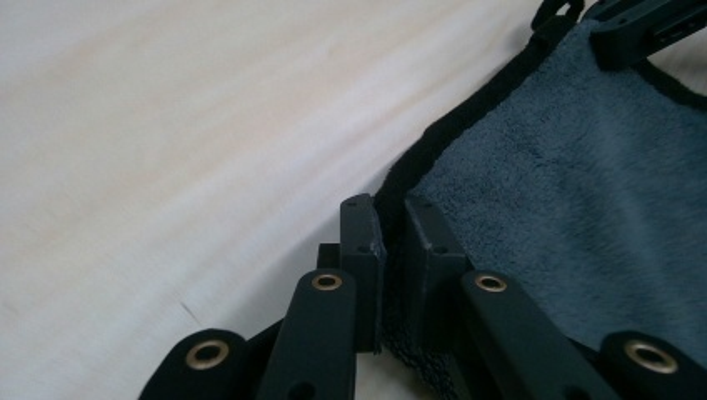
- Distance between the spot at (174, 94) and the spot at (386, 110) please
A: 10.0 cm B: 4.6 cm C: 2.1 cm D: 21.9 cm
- A: 10.0 cm
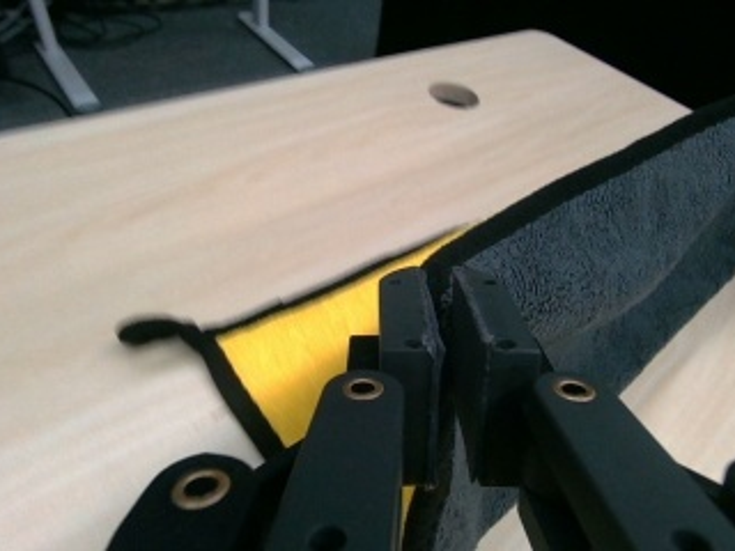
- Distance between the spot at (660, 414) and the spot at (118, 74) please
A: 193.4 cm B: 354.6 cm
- A: 193.4 cm
